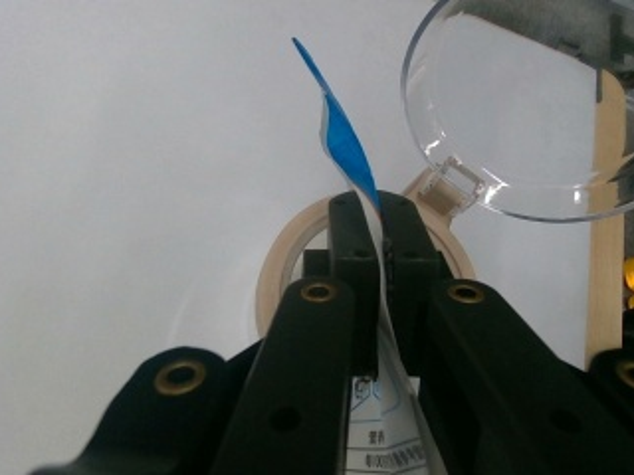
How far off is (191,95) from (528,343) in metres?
0.242

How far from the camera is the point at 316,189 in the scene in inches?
10.07

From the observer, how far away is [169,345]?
21.6 cm

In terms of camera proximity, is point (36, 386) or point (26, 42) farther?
point (26, 42)

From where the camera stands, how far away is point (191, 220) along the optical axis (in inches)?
9.30

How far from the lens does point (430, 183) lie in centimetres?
15.6

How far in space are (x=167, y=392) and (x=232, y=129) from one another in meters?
0.217

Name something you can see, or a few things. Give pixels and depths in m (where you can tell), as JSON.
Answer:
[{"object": "beige-rimmed jar", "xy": [280, 268], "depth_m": 0.141}, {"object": "pouch", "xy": [345, 139]}]

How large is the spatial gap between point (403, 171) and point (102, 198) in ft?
0.569

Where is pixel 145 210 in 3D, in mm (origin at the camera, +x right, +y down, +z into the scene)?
(-91, -14, 233)

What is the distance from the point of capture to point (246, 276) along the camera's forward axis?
23.3 cm

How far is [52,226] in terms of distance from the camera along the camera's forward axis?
222 millimetres

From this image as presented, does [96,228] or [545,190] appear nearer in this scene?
[545,190]

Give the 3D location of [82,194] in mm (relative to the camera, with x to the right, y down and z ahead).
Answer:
(-122, -22, 229)

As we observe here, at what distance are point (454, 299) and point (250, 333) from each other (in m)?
0.165

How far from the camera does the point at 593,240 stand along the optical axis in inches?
11.35

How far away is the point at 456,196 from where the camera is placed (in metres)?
0.154

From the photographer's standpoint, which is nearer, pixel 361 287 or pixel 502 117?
pixel 361 287
